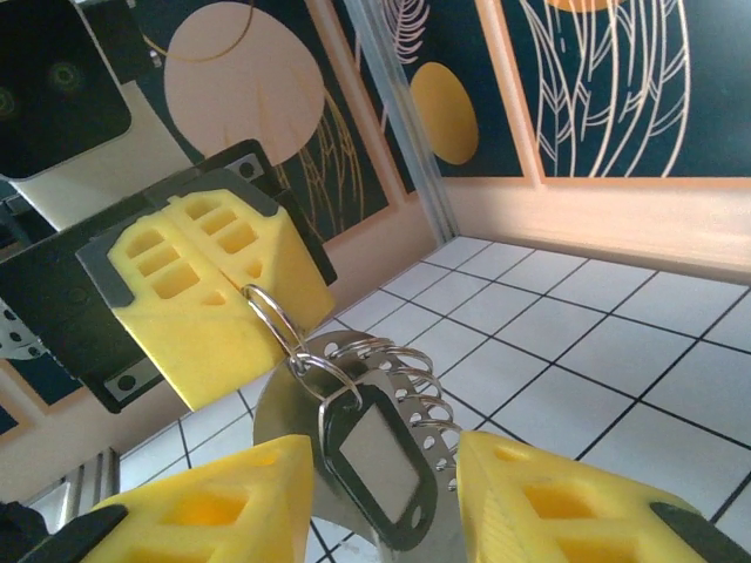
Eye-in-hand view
Guess how far the dark-framed tag at <373, 463> is from the lens. I need it in cm. Just the number.
11.0
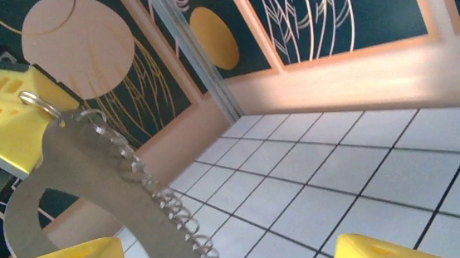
Guess how far the strap at <81, 177> is from the lens. I need it in cm. Just the number.
17.1
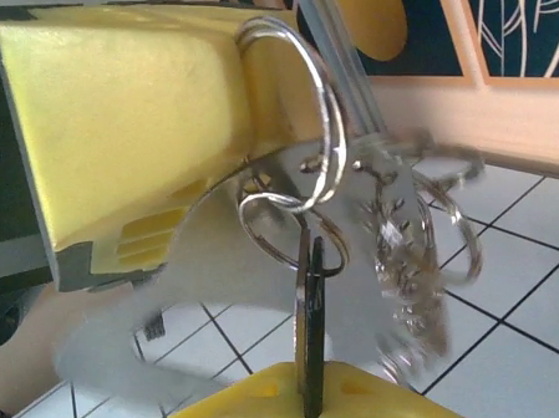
Guess how far the key at <311, 281> is from the lens. I need it in cm. Just the number.
8.2
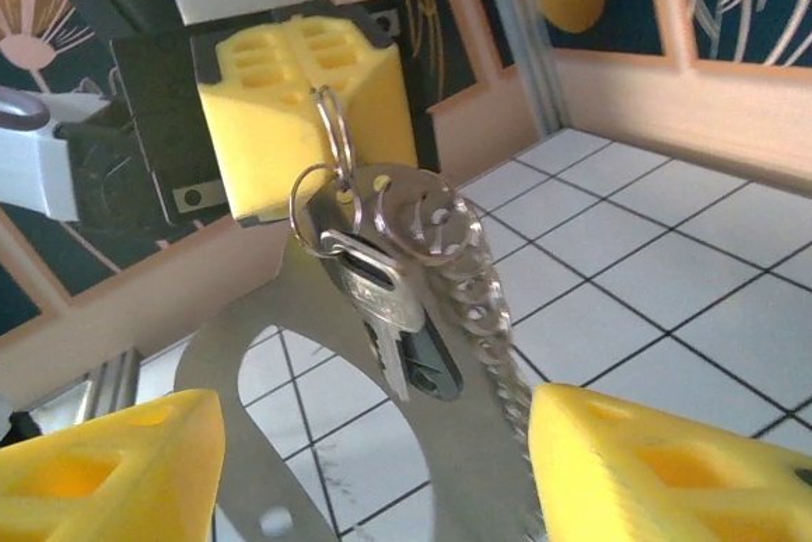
Guess how far the dark key at <431, 363> is from the lens. I need it in cm. Just the number.
12.0
